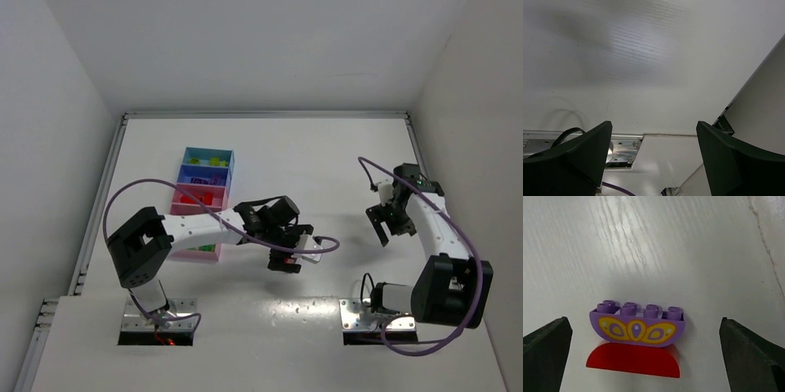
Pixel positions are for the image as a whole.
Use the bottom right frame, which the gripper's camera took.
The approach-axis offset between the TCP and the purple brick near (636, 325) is 0.026 m.
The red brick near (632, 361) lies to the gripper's left.
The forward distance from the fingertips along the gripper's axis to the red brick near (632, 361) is 0.012 m.
